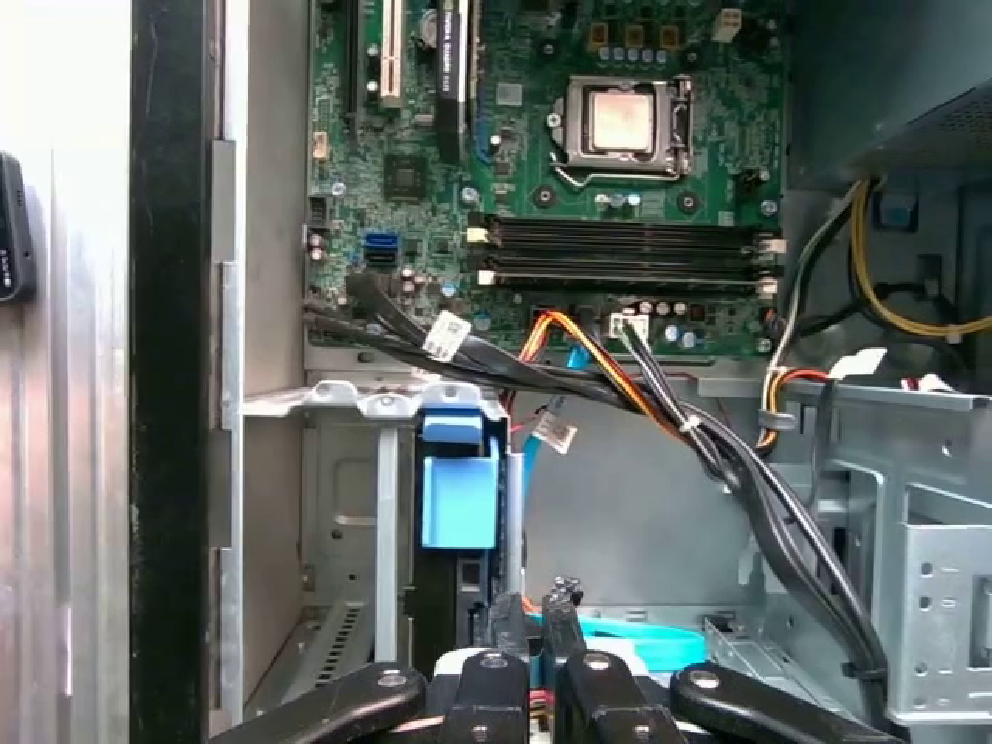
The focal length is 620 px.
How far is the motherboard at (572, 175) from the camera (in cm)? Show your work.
Physical size ≈ 24.3 cm
Opposite edges: (309, 170), (780, 179)
Size in pixels = sqrt((780 - 309)^2 + (179 - 170)^2) = 471 px
Depth = focal length * physical size / size in pixels = 620 * 24.3 / 471 = 32.0 cm
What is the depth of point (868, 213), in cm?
33.3
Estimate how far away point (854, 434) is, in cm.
25.5
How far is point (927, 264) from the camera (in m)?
0.34
